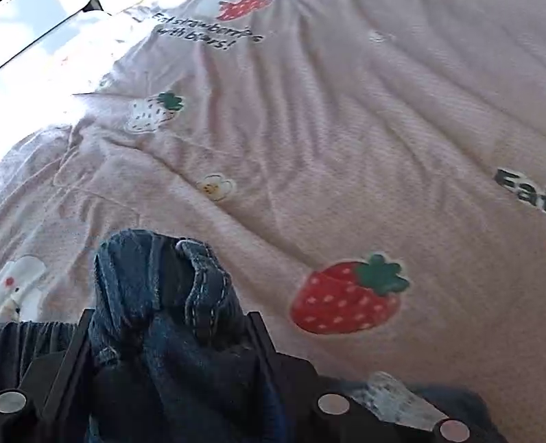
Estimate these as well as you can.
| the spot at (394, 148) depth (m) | 0.31 |
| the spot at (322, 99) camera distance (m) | 0.37 |
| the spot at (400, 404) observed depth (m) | 0.17 |
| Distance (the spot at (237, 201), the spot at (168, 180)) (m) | 0.07 |
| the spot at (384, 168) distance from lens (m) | 0.31 |
